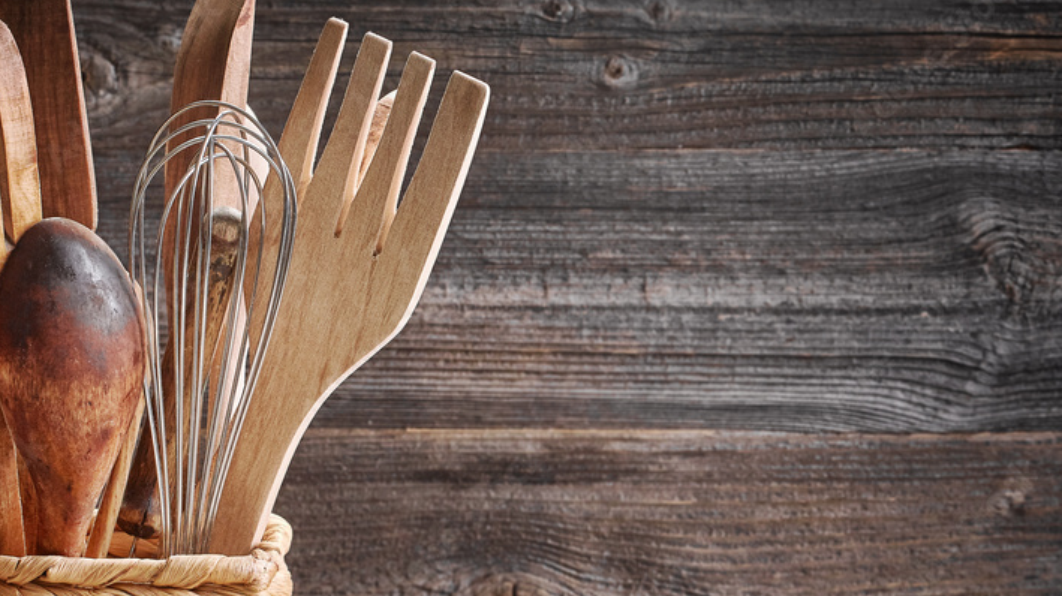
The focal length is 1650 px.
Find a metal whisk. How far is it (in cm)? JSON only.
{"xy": [205, 307], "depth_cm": 56.7}
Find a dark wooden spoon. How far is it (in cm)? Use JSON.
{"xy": [66, 370], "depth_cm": 50.8}
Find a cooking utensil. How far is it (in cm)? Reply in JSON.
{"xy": [195, 86], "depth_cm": 57.7}
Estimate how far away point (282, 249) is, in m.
0.570
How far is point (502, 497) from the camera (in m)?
0.742
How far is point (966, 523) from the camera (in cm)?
74.5
